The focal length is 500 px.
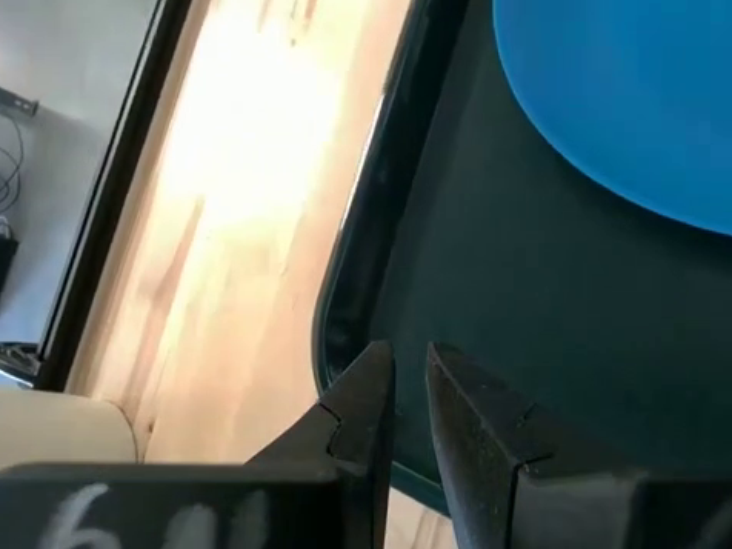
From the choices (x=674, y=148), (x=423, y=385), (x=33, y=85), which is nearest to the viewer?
(x=674, y=148)

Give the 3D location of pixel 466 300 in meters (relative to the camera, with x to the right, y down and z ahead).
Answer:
(0.047, 0.012, 0.231)

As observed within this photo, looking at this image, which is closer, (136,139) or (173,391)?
(173,391)

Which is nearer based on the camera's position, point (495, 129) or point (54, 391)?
point (495, 129)

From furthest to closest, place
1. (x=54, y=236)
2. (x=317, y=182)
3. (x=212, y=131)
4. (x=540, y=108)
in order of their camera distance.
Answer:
(x=54, y=236)
(x=212, y=131)
(x=317, y=182)
(x=540, y=108)

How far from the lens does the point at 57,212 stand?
2.29 metres

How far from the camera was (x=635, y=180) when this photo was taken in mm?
182

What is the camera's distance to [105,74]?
233.5 cm

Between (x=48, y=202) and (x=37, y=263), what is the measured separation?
0.982ft

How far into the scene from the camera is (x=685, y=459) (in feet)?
0.57

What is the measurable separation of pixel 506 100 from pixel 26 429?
0.32 m

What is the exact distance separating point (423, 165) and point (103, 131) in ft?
7.83

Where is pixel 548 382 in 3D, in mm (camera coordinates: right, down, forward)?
(75, 44, 204)

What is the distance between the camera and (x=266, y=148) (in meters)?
0.33

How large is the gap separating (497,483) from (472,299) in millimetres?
169

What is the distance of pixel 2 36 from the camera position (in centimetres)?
309.9

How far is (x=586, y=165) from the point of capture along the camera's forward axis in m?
0.19

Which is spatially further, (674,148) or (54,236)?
(54,236)

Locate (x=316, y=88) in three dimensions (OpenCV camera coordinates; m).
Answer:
(-0.031, -0.117, 0.313)

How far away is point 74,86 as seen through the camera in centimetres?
247.5

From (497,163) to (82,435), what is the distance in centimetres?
29.2

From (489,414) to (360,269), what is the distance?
0.19m

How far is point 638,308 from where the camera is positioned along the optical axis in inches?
7.56
